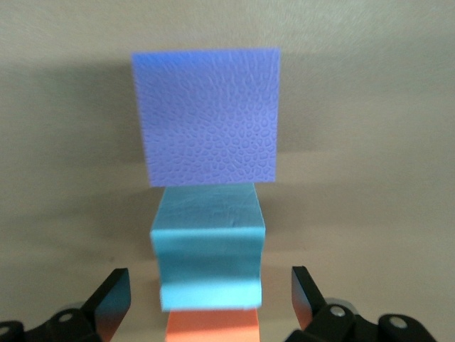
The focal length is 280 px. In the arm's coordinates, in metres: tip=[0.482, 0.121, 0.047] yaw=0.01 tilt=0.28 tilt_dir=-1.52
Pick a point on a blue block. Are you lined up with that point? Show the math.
Blue block: pixel (208, 245)
Spot straight below the gripper: (211, 272)
Offset right in the picture ≈ 0.001 m
Offset up in the picture ≈ 0.035 m
Picture right, in the arm's axes = (cos(yaw), sin(yaw)) = (cos(0.01), sin(0.01)) = (1.000, 0.010)
Picture up, in the arm's axes = (-sin(yaw), cos(yaw)) = (-0.010, 1.000)
Move = offset right × picture right + offset up × picture up = 0.001 × (1.000, 0.010) + 0.035 × (-0.010, 1.000) = (0.001, 0.035) m
New position = tip + move = (0.482, 0.121) + (0.001, 0.035) = (0.483, 0.156) m
Length of the move = √(0.001² + 0.035²) = 0.035 m
Lined up (within 0.02 m)? 0.035 ≥ 0.02, so no
